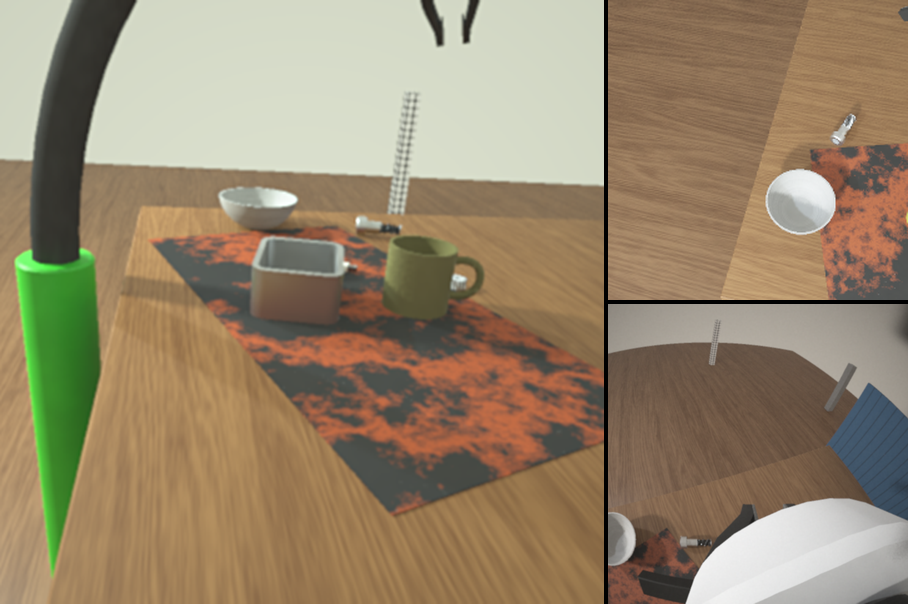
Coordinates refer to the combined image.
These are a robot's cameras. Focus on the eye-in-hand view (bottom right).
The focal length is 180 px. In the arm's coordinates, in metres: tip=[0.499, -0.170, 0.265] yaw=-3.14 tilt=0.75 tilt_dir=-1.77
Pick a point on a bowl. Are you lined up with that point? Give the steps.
Bowl: at (612, 538)
Where the gripper would land if it went straight down: (725, 556)
Gap right in the picture: about -0.287 m
Gap up in the picture: about -0.012 m (as if seen from straight overhead; perspective puts the point's pixel above the landing spot)
Picture right, in the arm's axes = (cos(yaw), sin(yaw)) = (cos(-3.14), sin(-3.14)) = (-1.000, -0.002)
Picture up, in the arm's axes = (-sin(yaw), cos(yaw)) = (0.002, -1.000)
Move = gap right * picture right + gap up * picture up = -0.287 * (-1.000, -0.002) + (-0.012) * (0.002, -1.000) = (0.287, 0.013) m
Target = tip + move = (0.499, -0.170) + (0.287, 0.013) = (0.786, -0.157) m
Distance to move = sqrt(0.287^2 + 0.013^2) = 0.287 m
Lined up (within 0.02 m)? 0.287 >= 0.02, so no
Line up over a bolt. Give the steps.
Bolt: at (694, 542)
Where the gripper would land if it went straight down: (725, 556)
Gap right in the picture: about -0.076 m
Gap up in the picture: about 0.022 m
Picture right, in the arm's axes = (cos(yaw), sin(yaw)) = (cos(-3.14), sin(-3.14)) = (-1.000, -0.002)
Picture up, in the arm's axes = (-sin(yaw), cos(yaw)) = (0.002, -1.000)
Move = gap right * picture right + gap up * picture up = -0.076 * (-1.000, -0.002) + 0.022 * (0.002, -1.000) = (0.076, -0.022) m
Target = tip + move = (0.499, -0.170) + (0.076, -0.022) = (0.575, -0.192) m
Distance to move = sqrt(0.076^2 + (-0.022)^2) = 0.079 m
Lined up already (within 0.02 m)? 0.079 >= 0.02, so no
